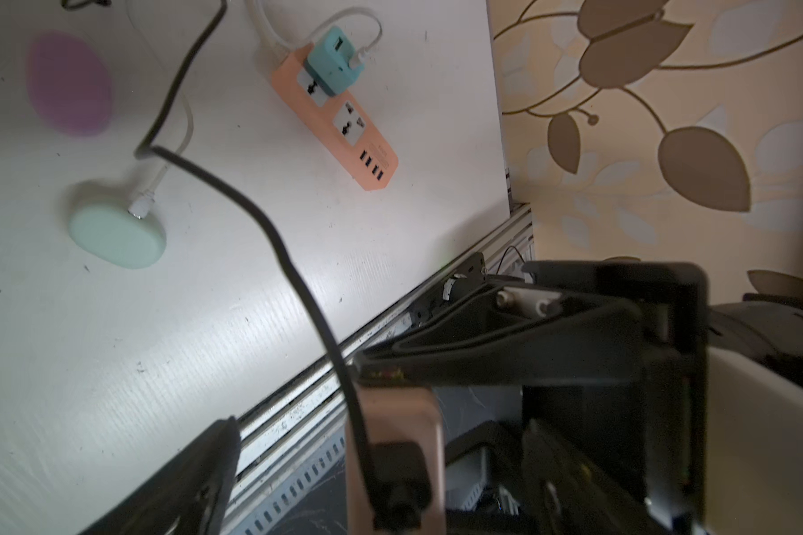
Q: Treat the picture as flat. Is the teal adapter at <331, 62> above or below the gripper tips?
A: above
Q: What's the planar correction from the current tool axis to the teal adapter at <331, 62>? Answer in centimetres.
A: 4.4 to the left, then 12.0 up
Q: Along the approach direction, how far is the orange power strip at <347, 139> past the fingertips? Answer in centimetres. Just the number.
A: 29.1
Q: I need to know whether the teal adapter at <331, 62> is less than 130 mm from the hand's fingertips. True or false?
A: false
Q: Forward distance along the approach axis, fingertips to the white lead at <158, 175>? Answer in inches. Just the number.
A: 7.7
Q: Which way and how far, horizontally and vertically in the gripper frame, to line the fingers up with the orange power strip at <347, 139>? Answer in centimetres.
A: 3.6 to the left, then 5.7 up
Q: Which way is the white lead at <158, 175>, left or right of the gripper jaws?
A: left
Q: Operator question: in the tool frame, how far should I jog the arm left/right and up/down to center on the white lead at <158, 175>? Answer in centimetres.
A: 18.8 to the left, then 3.8 up
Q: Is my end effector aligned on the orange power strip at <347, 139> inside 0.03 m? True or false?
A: false
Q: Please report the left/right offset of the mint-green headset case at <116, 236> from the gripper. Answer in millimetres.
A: 195 to the left
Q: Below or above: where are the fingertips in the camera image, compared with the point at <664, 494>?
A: above
